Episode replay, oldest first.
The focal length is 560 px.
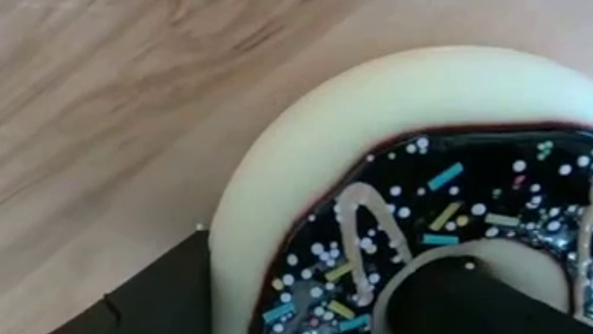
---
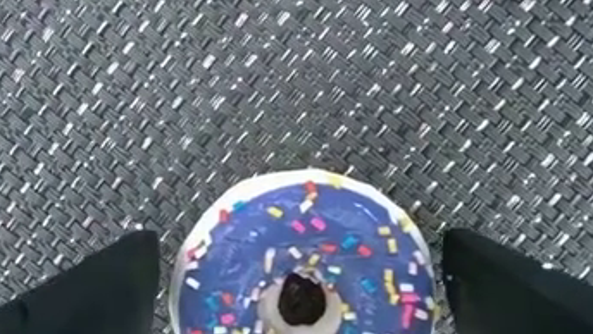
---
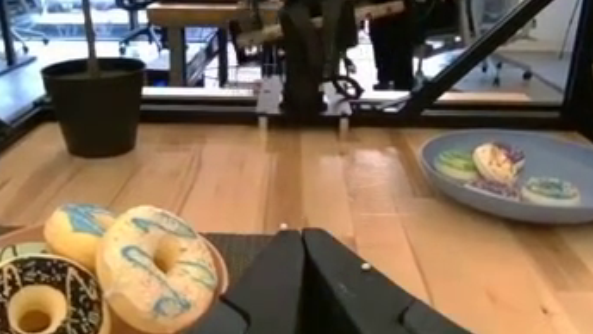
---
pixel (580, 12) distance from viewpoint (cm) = 73.6
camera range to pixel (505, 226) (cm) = 50.8
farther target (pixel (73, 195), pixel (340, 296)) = pixel (73, 195)
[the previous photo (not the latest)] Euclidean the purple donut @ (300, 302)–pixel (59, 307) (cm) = 4.6
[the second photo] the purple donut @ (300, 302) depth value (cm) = 10.3
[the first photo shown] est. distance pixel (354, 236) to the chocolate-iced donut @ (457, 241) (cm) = 1.6
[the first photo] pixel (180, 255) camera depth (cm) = 9.0
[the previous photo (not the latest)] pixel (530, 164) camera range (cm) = 11.4
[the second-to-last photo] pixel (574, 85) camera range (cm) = 11.3
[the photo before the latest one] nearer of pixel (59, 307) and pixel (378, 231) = pixel (59, 307)
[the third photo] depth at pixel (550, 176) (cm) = 60.0
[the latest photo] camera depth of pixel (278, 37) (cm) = 57.7
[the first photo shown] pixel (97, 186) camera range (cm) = 10.3
